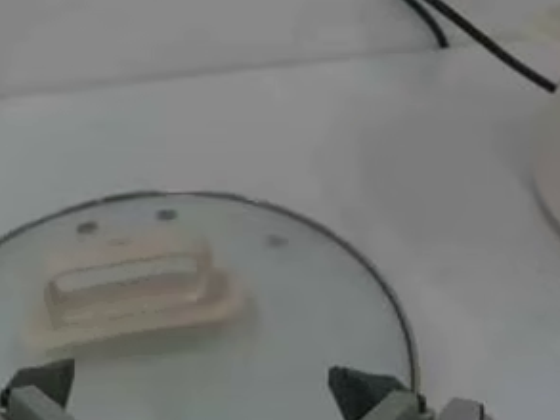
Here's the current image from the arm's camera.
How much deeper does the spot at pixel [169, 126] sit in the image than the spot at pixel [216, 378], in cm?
Around 22.1 cm.
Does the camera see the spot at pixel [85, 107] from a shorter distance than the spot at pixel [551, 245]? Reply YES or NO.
NO.
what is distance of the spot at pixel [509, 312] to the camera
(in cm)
Around 36.0 cm.
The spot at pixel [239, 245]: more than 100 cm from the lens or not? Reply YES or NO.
NO.
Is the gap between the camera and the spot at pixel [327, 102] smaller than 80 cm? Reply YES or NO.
YES.
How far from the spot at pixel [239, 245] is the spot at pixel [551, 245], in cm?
Around 18.5 cm.
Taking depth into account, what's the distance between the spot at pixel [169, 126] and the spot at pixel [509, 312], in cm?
Around 30.4 cm.
